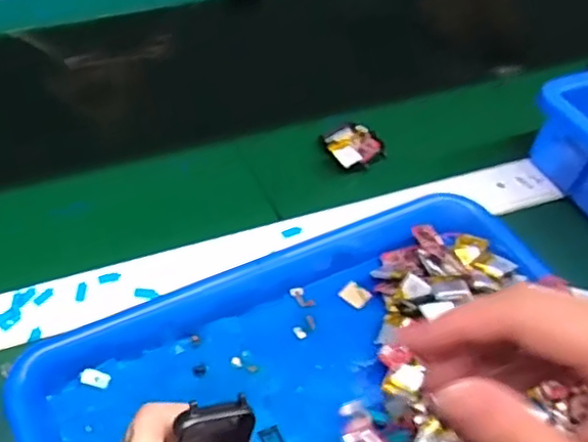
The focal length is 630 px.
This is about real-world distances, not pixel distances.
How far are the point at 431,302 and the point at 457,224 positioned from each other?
0.073 m

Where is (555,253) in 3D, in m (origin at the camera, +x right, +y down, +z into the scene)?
(0.190, 0.026, 0.524)

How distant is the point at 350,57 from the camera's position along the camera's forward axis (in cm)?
141.3

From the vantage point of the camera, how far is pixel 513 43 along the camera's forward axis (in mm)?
1292

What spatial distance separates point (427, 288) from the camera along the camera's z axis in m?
0.411

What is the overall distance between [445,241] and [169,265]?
7.19 inches

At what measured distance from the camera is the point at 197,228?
72.7 centimetres

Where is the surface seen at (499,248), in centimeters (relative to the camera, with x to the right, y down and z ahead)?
(12.8, 1.9, 44.5)

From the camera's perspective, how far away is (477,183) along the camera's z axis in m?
0.521

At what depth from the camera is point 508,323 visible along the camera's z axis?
23.8 cm

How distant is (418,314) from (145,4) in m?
0.557

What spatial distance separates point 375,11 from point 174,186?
801 millimetres

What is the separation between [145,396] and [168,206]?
38.8 cm

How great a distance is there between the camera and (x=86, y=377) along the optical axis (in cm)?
35.1

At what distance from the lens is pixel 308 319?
0.407 meters

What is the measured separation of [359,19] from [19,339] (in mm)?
1150

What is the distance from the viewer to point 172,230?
725mm

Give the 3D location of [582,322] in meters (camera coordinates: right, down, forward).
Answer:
(0.092, 0.034, 0.231)
